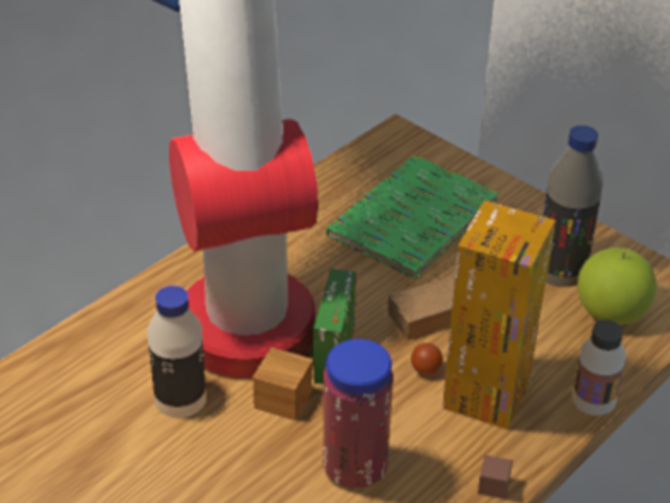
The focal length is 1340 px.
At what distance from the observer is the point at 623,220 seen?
182.3 centimetres

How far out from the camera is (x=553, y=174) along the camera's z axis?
1.397 meters

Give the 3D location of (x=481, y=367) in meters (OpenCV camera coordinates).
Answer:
(0.139, 0.110, 1.268)

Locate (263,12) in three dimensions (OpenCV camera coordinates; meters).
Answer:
(-0.061, -0.206, 1.162)

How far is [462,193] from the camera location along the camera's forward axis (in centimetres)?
157.2

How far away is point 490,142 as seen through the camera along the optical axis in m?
1.932

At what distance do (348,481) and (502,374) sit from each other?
0.577 ft

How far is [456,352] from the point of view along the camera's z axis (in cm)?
127.0

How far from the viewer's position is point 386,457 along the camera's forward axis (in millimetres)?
1240

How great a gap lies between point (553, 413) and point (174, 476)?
375 mm

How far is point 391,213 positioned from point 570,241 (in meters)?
0.223

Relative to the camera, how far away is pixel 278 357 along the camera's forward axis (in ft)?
4.321

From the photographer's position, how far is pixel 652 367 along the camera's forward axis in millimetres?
1375

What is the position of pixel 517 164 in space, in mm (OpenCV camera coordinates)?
(262, -125, 1914)

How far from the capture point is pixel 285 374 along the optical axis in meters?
1.300

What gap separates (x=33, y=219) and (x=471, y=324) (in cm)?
178.3
